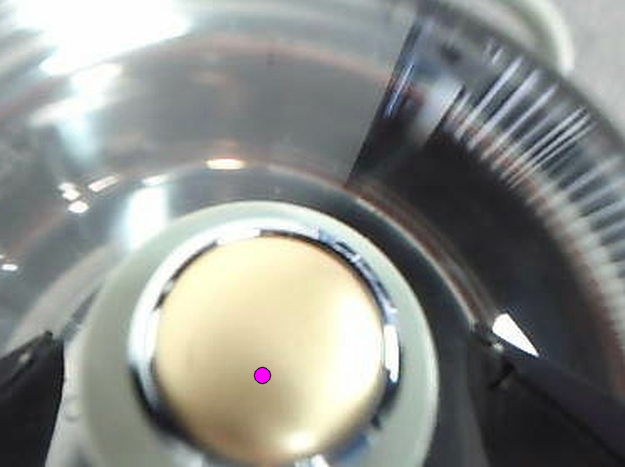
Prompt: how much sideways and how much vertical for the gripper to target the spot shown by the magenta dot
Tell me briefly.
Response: That's 0.0 cm left and 0.2 cm down.

